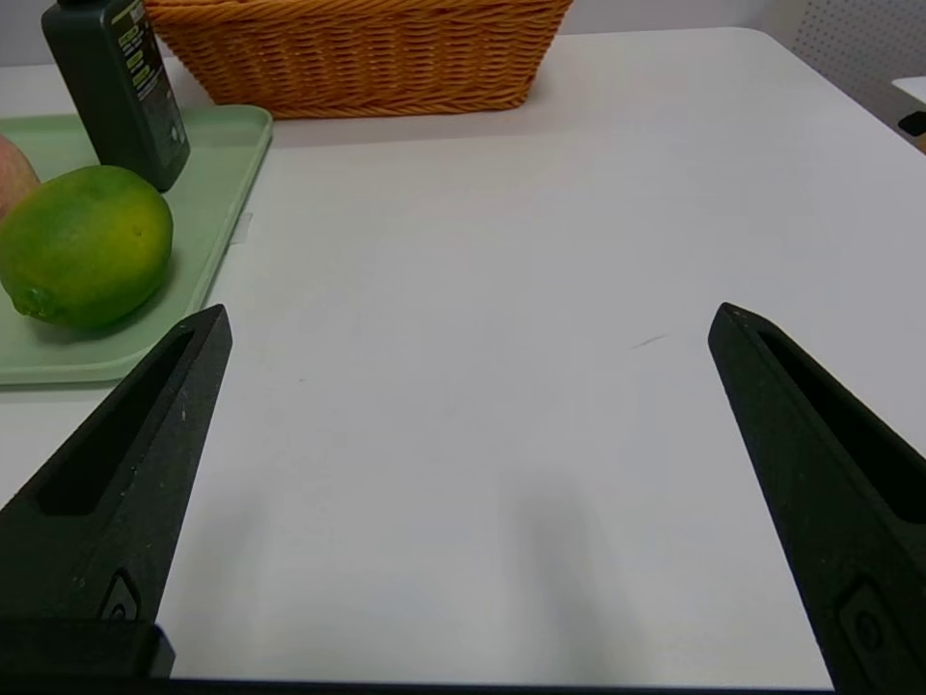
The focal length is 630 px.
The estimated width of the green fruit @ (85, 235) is 0.075 metres.
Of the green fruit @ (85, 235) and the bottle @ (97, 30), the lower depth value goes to the green fruit.
